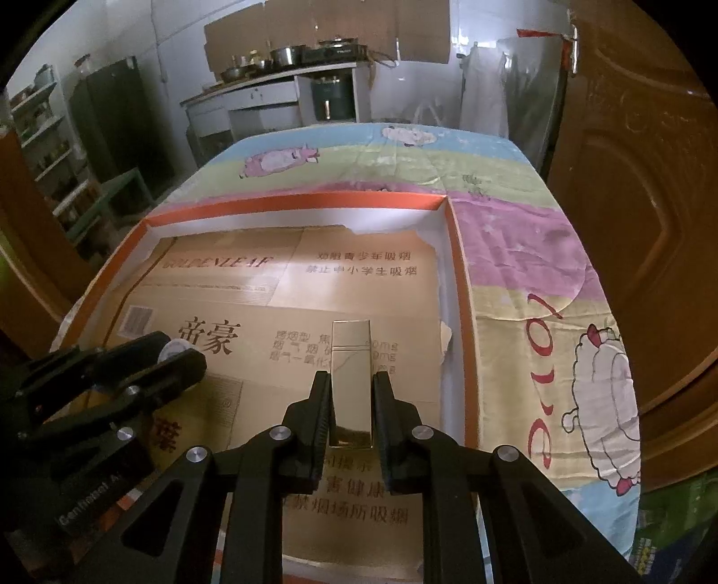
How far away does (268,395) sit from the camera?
0.435 ft

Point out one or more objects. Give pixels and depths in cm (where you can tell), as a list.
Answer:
- tray [457,279]: 14.4 cm
- cap [172,348]
- shiny gold rectangular box [351,377]: 11.3 cm
- pastel cartoon-sheep cloth [538,251]: 18.8 cm

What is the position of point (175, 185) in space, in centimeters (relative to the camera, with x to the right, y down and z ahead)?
(-166.5, -113.5, 200.7)

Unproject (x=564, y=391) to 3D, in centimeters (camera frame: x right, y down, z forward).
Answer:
(12.1, 4.8, 12.0)

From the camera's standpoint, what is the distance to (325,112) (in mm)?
1327

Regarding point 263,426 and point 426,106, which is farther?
point 426,106

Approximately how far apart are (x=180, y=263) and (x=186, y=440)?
6.21 inches

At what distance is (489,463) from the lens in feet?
0.215

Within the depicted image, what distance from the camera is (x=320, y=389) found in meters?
0.105

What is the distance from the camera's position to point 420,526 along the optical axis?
9.1 centimetres

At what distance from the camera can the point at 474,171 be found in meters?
0.278

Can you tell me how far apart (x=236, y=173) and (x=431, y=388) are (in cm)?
36.9

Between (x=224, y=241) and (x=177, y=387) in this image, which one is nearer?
(x=177, y=387)

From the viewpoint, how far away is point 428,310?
155 mm

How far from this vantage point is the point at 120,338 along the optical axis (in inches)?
6.29

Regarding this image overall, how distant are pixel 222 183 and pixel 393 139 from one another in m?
0.251
